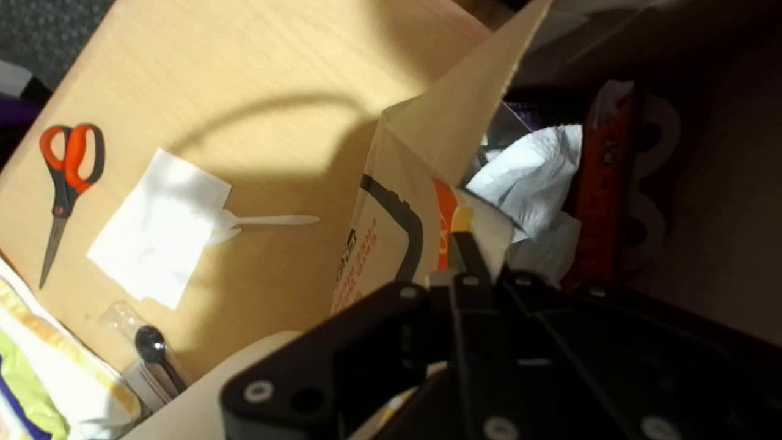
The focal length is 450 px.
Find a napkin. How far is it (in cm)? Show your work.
Location: (162, 227)
Opposite edges: (126, 290), (189, 163)
Span in the image = sqrt((189 - 126)^2 + (290 - 163)^2) = 142 px
Actual span: about 17.6 cm
Depth = focal length * actual span / span in the image = 450 * 17.6 / 142 = 55.8 cm
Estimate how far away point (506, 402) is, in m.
0.075
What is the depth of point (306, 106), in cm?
50.7
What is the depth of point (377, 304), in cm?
11.6
